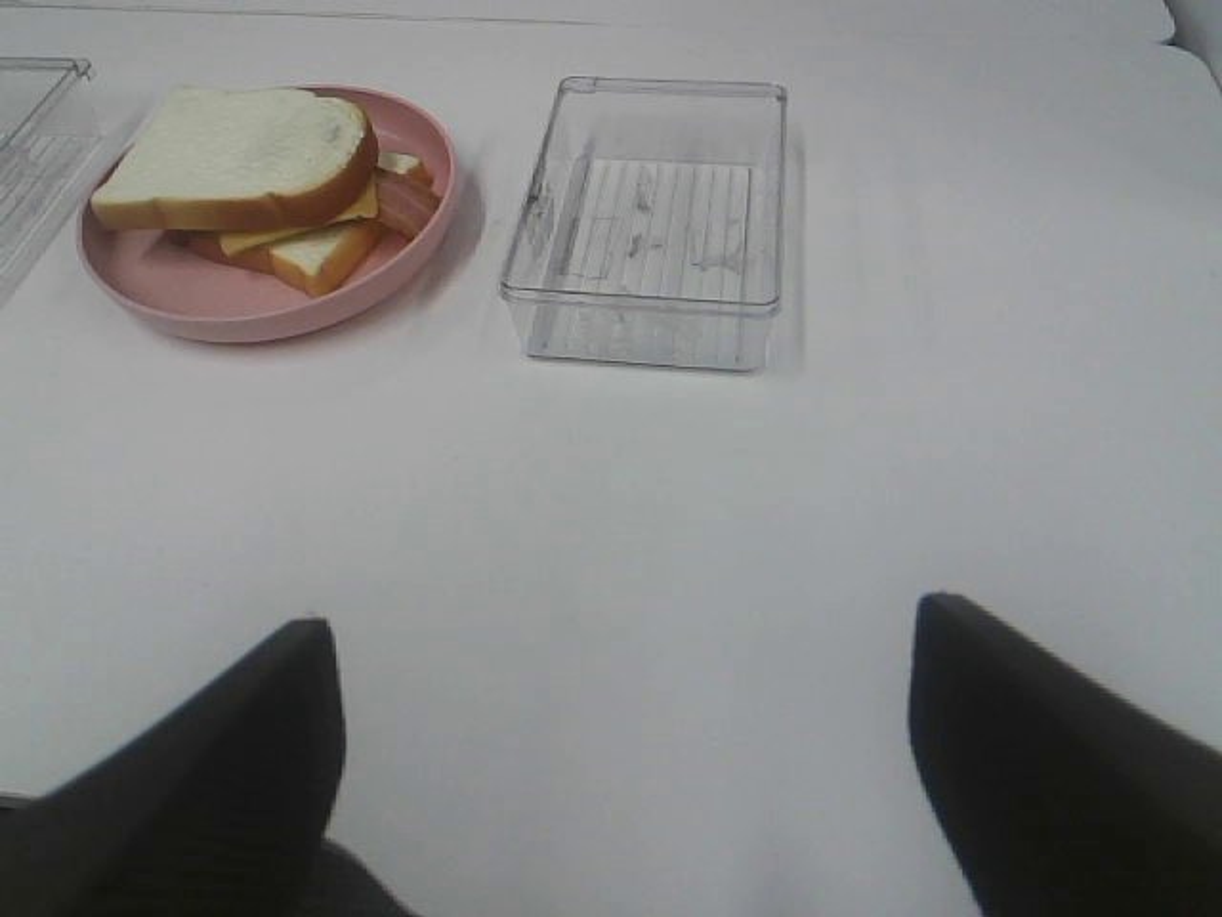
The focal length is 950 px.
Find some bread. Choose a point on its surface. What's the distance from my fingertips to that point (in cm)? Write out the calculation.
Where the fingertips would meet: at (614, 672), depth ≈ 12.0 cm
Bread: at (256, 161), depth ≈ 50.5 cm
Forward = object depth - fingertip depth = 50.5 - 12.0 = 38.5 cm
Right of the fingertips ≈ -18.7 cm
Down from the fingertips ≈ -16.9 cm
Distance = √(forward² + right² + down²) = √(38.5² + (-18.7)² + (-16.9)²) = 46.0 cm
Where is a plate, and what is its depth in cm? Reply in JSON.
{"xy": [193, 297], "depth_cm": 51.3}
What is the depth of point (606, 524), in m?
0.416
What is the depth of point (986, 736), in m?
0.100
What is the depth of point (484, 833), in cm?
33.6
